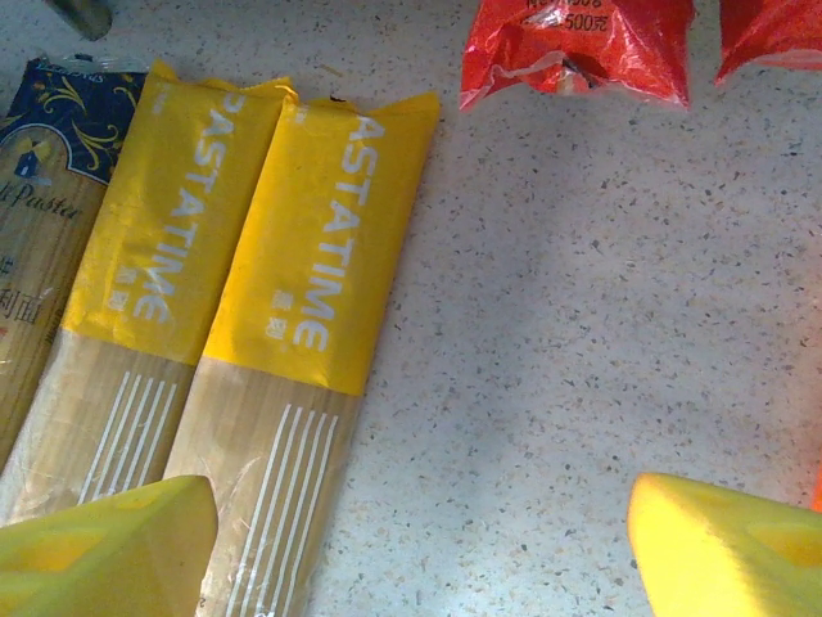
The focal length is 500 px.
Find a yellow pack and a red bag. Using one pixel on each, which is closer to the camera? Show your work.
Yellow pack: pixel (303, 301), depth ≈ 22.9 cm
Red bag: pixel (558, 45), depth ≈ 17.2 cm
Comparison: 17.2 < 22.9
Answer: red bag
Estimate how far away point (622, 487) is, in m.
0.220
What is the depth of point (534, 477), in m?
0.227
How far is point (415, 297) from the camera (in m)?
0.252
